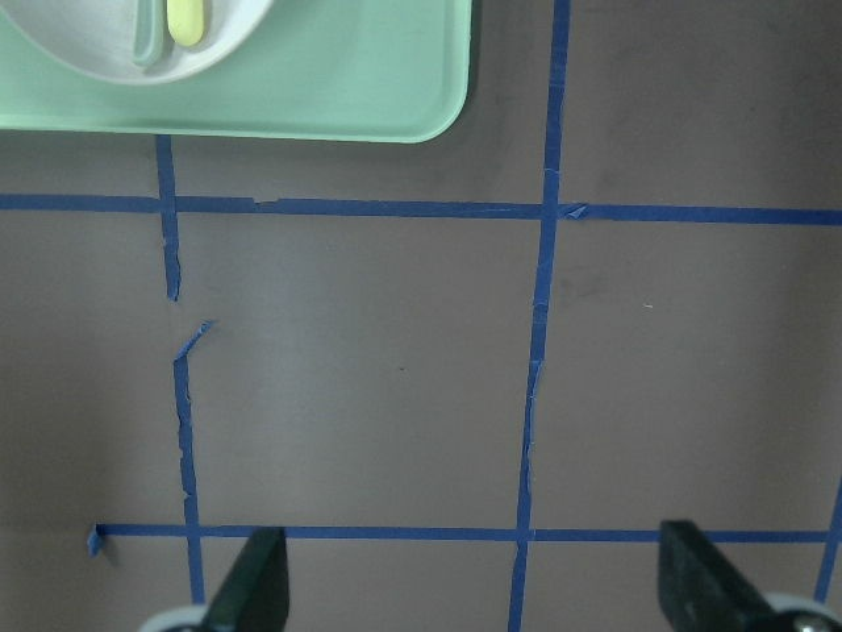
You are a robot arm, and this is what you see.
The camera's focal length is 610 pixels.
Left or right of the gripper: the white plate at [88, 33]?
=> left
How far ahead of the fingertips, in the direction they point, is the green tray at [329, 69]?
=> The green tray at [329, 69]: 227 mm.
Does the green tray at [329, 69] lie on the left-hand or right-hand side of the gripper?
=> Hmm, left.
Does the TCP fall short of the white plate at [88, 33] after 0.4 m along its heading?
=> no
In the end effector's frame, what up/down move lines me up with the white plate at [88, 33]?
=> It's 205 mm up.
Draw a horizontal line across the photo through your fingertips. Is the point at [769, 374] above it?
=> Yes.
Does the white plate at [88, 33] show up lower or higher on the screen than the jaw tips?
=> In the frame, the white plate at [88, 33] appears higher than the jaw tips.
